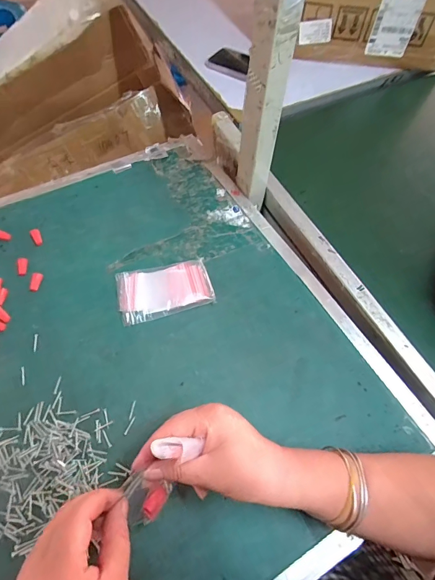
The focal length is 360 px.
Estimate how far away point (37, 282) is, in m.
0.45
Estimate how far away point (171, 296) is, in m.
0.44
